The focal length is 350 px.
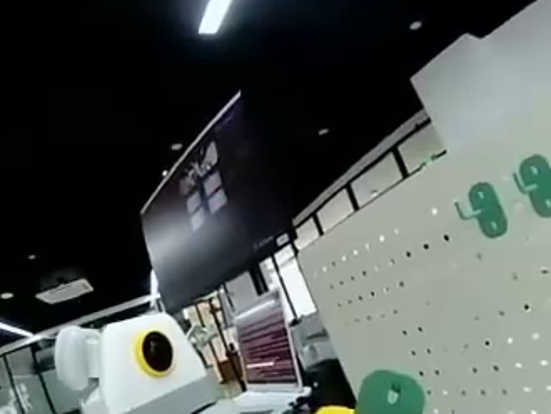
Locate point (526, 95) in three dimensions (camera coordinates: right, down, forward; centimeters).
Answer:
(180.6, -93.2, 208.8)

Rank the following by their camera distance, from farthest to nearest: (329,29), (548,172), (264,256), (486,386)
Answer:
(329,29) → (264,256) → (486,386) → (548,172)

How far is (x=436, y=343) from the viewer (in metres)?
0.30

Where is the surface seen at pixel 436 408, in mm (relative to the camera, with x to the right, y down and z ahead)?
(171, 224, 316)

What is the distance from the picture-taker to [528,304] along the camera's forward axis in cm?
21.1

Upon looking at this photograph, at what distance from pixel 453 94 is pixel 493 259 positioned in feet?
9.29

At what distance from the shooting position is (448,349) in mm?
291

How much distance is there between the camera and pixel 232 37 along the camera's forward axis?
2414 millimetres

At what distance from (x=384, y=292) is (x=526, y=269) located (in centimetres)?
17.3

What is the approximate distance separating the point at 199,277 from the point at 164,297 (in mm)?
236

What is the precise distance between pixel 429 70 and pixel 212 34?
1.92 meters

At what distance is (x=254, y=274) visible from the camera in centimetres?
94.9

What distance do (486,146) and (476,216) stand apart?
5.8 cm

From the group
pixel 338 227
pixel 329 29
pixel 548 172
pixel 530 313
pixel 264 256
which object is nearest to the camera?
pixel 548 172

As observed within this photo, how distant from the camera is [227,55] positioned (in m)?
2.57

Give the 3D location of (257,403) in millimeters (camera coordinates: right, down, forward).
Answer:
(-65, 474, 777)

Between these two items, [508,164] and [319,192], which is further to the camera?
[319,192]

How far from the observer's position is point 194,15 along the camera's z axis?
6.761 feet

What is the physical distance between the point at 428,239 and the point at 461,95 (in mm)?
2754

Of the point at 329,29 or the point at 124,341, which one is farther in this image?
the point at 329,29

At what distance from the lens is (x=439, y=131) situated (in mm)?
2721

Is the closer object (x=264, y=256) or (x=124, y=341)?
(x=124, y=341)

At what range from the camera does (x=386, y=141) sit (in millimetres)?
3986
